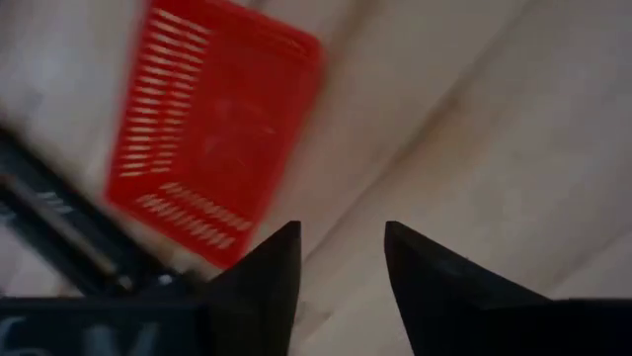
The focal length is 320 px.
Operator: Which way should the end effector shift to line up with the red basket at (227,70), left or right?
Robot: Left, no doubt.
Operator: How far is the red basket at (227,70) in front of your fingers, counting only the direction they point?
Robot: Approximately 15.2 centimeters.
